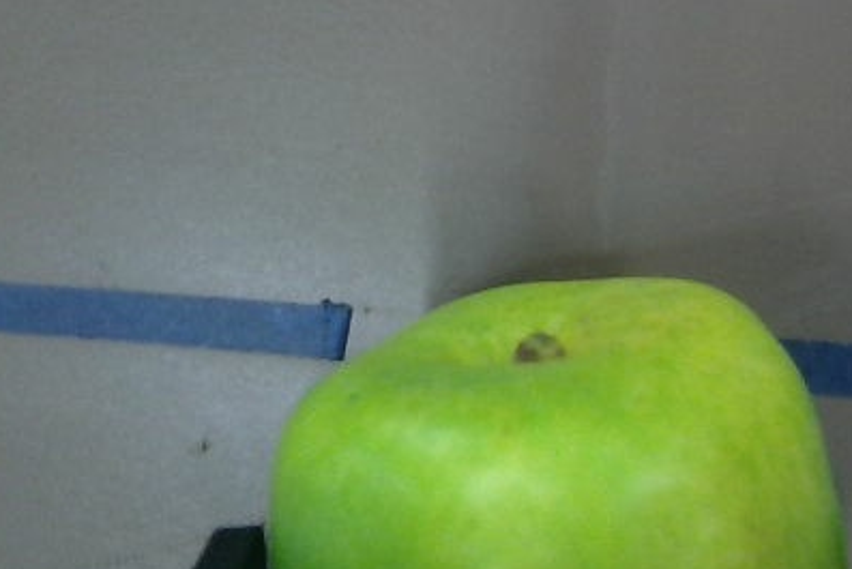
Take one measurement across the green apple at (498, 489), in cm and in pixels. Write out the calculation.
Physical size: about 8.0 cm
Edges: (273, 489), (833, 489)
Size in pixels = 833 - 273 = 560 px
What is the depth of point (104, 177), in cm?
19.0
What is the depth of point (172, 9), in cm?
18.6
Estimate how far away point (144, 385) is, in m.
0.192
